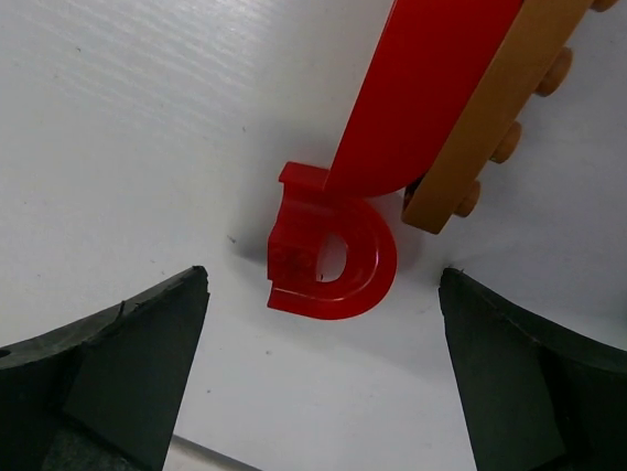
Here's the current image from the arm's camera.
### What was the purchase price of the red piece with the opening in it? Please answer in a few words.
The photo cannot tell.

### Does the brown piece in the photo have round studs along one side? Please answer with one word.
Yes

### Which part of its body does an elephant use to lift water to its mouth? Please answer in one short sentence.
An elephant uses its trunk to lift water to its mouth.

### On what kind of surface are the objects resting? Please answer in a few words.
A pale, whitish flat surface.

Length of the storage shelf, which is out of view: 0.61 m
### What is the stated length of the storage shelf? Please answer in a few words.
0.61 m

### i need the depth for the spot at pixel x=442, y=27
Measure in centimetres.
It's 7.0 cm away.

